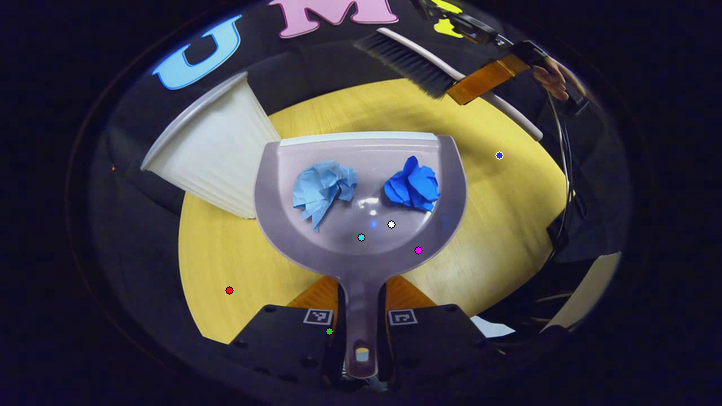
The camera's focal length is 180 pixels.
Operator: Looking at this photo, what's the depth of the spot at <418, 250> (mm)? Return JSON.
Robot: {"estimate_mm": 131}
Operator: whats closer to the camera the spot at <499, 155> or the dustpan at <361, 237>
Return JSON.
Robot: {"estimate": "dustpan at <361, 237>"}
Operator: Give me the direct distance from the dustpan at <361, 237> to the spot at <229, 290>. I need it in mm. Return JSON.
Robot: {"estimate_mm": 305}
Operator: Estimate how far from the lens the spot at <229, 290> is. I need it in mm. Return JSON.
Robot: {"estimate_mm": 240}
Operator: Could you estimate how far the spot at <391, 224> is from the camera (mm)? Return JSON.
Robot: {"estimate_mm": 149}
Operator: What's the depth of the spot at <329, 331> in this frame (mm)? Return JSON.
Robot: {"estimate_mm": 60}
